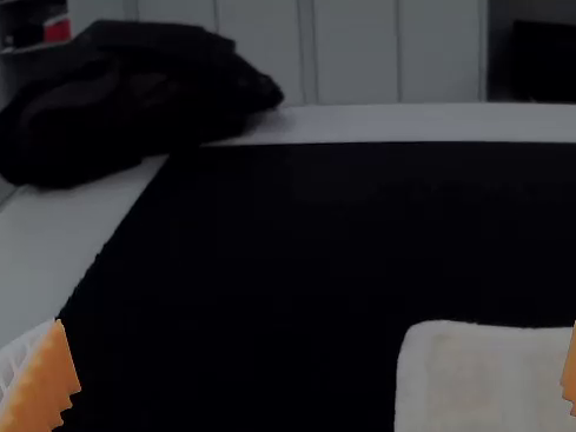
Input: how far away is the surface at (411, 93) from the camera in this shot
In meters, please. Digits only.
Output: 3.545
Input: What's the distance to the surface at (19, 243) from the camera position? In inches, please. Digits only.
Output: 26.5
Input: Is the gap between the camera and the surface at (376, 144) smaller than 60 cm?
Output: nope
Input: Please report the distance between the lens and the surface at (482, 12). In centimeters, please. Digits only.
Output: 330.4
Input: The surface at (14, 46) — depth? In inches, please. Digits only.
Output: 147.3
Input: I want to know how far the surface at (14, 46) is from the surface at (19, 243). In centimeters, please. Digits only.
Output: 360.2
